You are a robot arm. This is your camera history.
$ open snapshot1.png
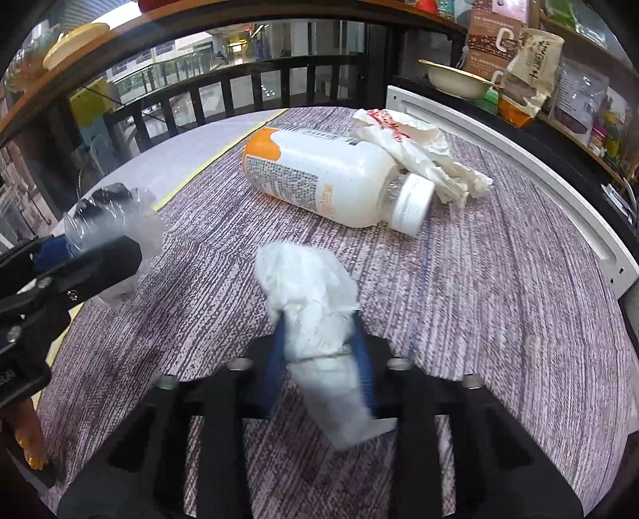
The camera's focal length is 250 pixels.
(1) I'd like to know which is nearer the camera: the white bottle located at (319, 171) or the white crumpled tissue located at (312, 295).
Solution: the white crumpled tissue
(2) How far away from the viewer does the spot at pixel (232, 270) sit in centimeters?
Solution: 15.9 cm
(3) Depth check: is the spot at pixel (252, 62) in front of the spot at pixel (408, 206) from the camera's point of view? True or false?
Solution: false
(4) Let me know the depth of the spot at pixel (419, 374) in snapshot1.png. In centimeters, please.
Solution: 7.1 cm
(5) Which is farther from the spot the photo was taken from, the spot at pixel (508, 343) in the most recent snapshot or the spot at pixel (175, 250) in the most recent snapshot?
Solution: the spot at pixel (175, 250) in the most recent snapshot
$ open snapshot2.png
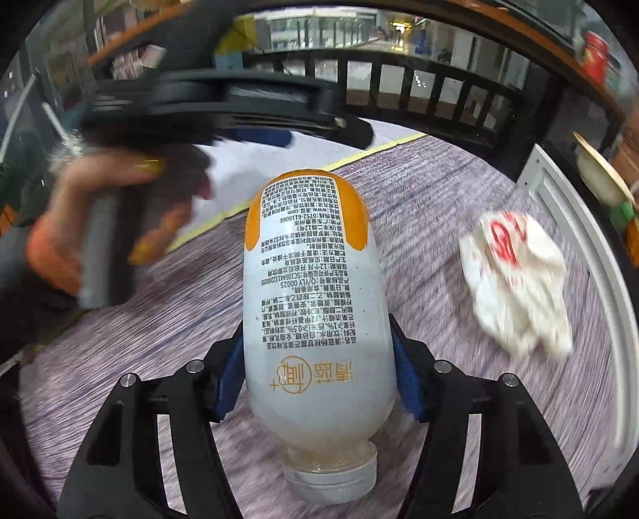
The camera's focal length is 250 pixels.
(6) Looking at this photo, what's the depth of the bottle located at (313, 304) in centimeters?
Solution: 7.5 cm
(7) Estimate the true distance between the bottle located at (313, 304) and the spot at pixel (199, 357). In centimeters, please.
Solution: 12.3 cm
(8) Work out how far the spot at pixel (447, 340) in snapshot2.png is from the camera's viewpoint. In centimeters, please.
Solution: 15.2 cm
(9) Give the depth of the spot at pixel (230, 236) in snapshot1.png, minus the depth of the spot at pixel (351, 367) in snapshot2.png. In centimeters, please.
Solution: 11.2 cm
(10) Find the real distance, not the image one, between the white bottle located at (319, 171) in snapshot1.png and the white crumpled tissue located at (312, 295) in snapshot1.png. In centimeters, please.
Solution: 7.8 cm
